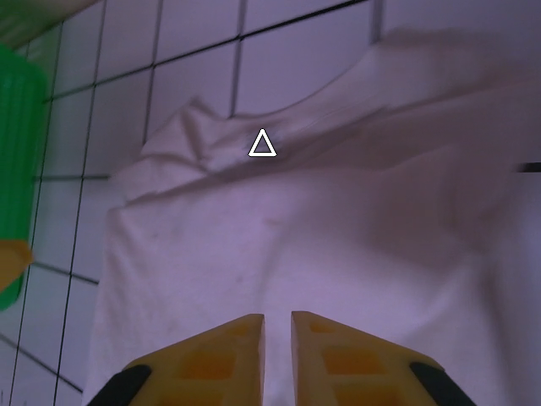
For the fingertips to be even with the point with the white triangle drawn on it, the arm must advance 14.7 cm.
